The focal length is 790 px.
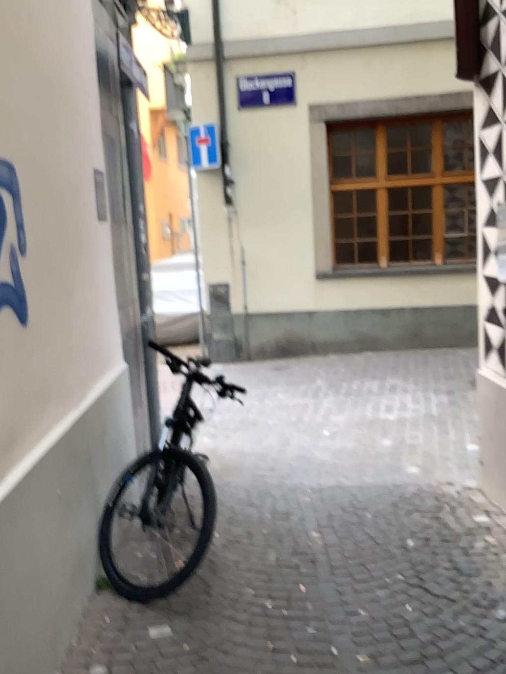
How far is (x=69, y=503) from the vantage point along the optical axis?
316 centimetres

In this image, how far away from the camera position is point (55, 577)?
2.87m

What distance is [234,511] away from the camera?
15.0 ft

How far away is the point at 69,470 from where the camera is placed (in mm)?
3194

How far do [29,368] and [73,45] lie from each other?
1887mm

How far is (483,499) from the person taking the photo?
176 inches

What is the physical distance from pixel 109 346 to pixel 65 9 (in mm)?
1752

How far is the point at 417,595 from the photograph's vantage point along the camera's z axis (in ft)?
11.1

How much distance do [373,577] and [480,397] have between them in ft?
4.39

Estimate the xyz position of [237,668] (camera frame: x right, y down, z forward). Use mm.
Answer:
(-54, 1199, 2837)

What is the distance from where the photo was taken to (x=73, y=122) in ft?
12.4

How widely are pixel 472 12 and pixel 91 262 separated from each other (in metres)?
2.47

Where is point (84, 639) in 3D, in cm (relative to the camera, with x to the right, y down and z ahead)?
(-65, 117, 304)

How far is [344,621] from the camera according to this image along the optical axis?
319cm

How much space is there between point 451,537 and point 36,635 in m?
2.22

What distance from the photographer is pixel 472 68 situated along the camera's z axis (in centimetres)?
435

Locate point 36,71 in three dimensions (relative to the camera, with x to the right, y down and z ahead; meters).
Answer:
(-0.87, -1.06, 3.22)
